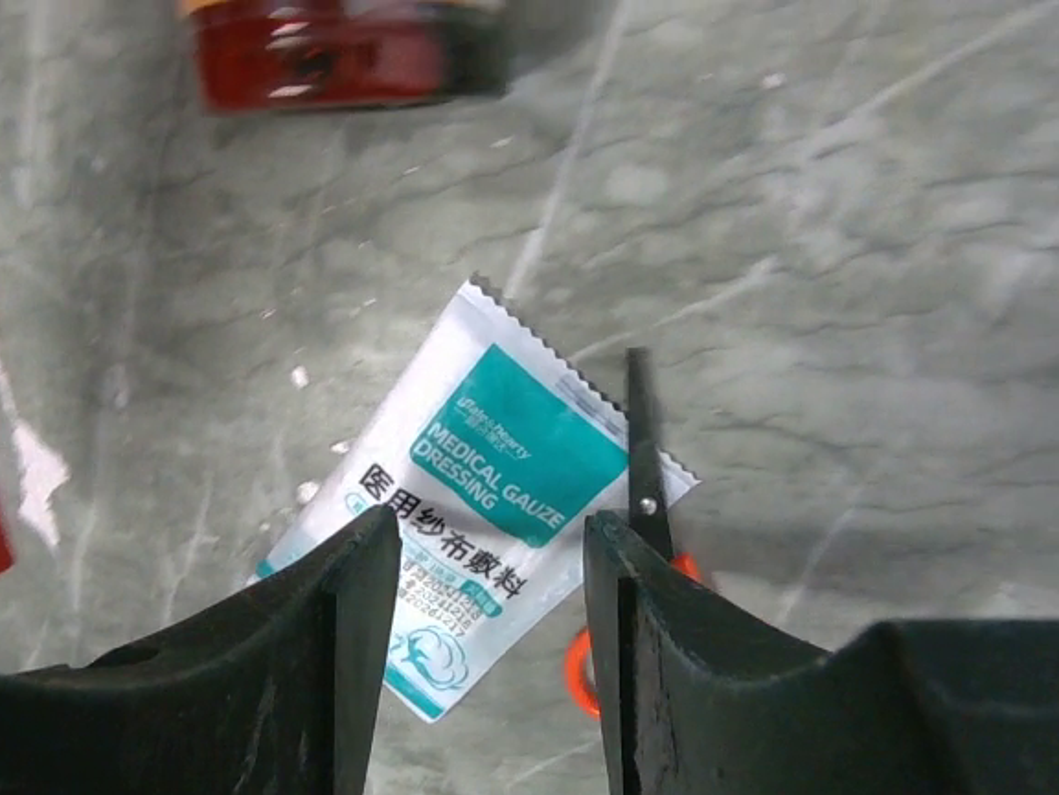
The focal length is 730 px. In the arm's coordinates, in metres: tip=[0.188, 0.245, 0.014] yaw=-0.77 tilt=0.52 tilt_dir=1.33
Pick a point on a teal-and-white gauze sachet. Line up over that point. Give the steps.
Teal-and-white gauze sachet: pixel (478, 494)
Spot straight below the gripper: (511, 505)
Offset right in the picture ≈ -0.007 m
Offset up in the picture ≈ 0.002 m
Picture right, in the arm's axes = (cos(yaw), sin(yaw)) = (cos(-0.77), sin(-0.77)) = (0.718, -0.696)
Picture up, in the arm's axes = (-sin(yaw), cos(yaw)) = (0.696, 0.718)
Move = offset right * picture right + offset up * picture up = -0.007 * (0.718, -0.696) + 0.002 * (0.696, 0.718) = (-0.004, 0.006) m
Goal = tip + move = (0.188, 0.245) + (-0.004, 0.006) = (0.184, 0.251) m
Length of the move = sqrt((-0.004)^2 + 0.006^2) = 0.007 m
Lined up to begin with (within 0.02 m)? 0.007 < 0.02, so yes
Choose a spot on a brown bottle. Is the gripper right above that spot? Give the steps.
Brown bottle: pixel (350, 46)
Spot straight below the gripper: (511, 505)
Offset right in the picture ≈ -0.008 m
Offset up in the picture ≈ 0.084 m
Picture right, in the arm's axes = (cos(yaw), sin(yaw)) = (cos(-0.77), sin(-0.77)) = (0.718, -0.696)
Picture up, in the arm's axes = (-sin(yaw), cos(yaw)) = (0.696, 0.718)
Move = offset right * picture right + offset up * picture up = -0.008 * (0.718, -0.696) + 0.084 * (0.696, 0.718) = (0.053, 0.066) m
Goal = tip + move = (0.188, 0.245) + (0.053, 0.066) = (0.241, 0.311) m
Length of the move = sqrt(0.053^2 + 0.066^2) = 0.085 m
Lined up (within 0.02 m)? 0.085 >= 0.02, so no
